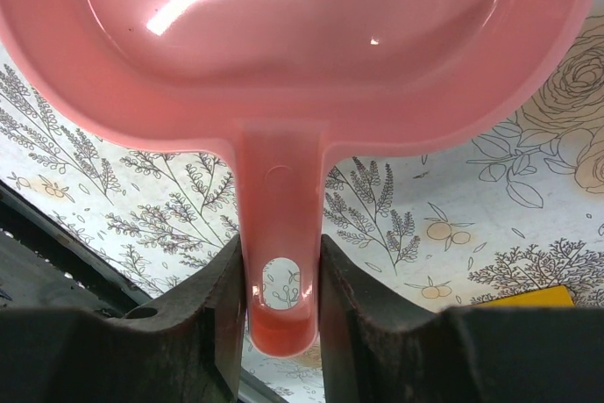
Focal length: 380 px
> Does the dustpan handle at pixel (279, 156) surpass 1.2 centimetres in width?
Yes
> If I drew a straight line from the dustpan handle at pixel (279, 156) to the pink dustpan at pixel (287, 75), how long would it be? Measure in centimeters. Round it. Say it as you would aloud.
Three centimetres
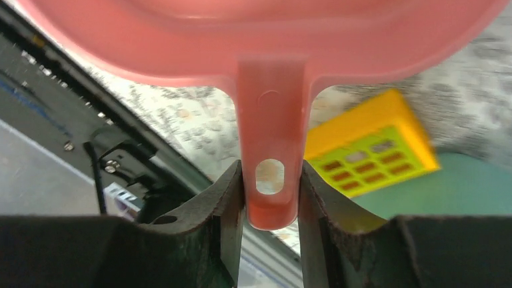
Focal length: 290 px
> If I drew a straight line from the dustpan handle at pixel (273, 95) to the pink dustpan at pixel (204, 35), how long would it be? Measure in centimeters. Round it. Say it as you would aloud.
Three centimetres
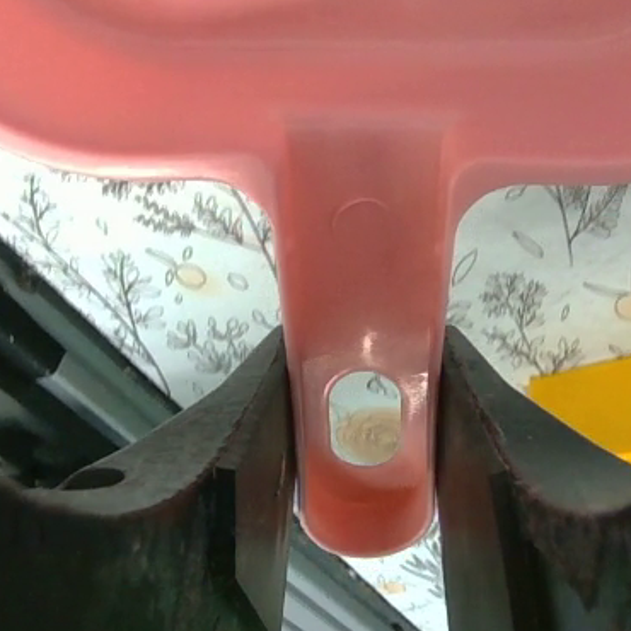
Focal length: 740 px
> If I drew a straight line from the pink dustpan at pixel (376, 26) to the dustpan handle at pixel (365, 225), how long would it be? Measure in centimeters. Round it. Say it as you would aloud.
Four centimetres
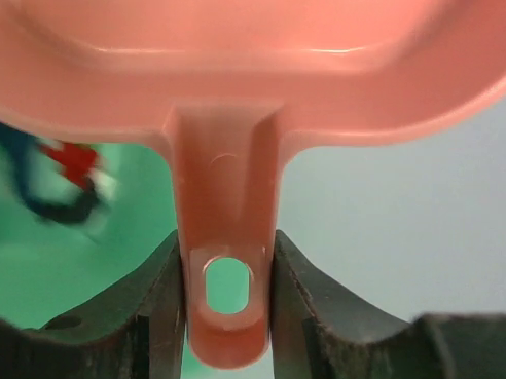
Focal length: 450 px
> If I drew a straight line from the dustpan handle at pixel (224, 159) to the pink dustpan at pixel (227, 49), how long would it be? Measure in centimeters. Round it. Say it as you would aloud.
Three centimetres
